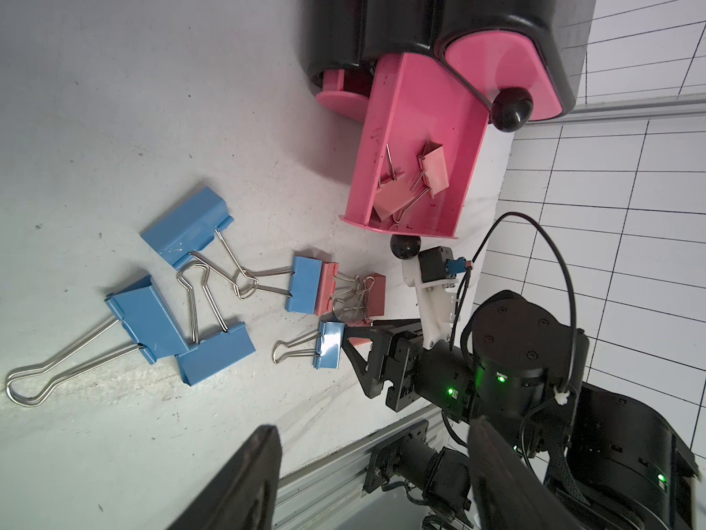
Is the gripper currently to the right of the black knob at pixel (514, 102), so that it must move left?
no
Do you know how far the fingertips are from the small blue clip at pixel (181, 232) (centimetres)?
16.9 centimetres
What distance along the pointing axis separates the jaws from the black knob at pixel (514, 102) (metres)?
0.189 metres
